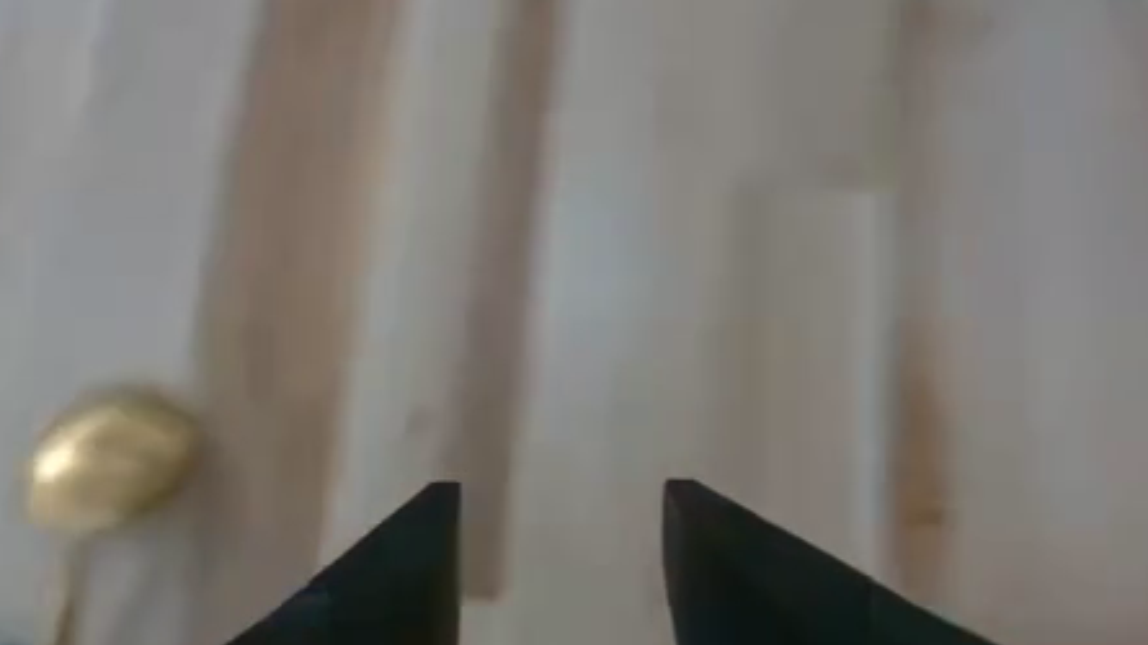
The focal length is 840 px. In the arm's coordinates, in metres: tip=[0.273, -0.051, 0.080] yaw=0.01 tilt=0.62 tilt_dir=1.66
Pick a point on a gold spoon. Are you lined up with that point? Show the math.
Gold spoon: at (117, 447)
Spot straight below the gripper: (560, 559)
Gap right in the image ~ -0.110 m
Gap up in the image ~ 0.028 m
Image right, in the arm's axes = (cos(yaw), sin(yaw)) = (cos(0.01), sin(0.01)) = (1.000, 0.010)
Image up, in the arm's axes = (-sin(yaw), cos(yaw)) = (-0.010, 1.000)
Move = gap right * image right + gap up * image up = -0.110 * (1.000, 0.010) + 0.028 * (-0.010, 1.000) = (-0.110, 0.027) m
Target = tip + move = (0.273, -0.051) + (-0.110, 0.027) = (0.163, -0.024) m
Distance to move = sqrt((-0.110)**2 + 0.027**2) = 0.113 m
Lined up (within 0.02 m)? 0.113 >= 0.02, so no
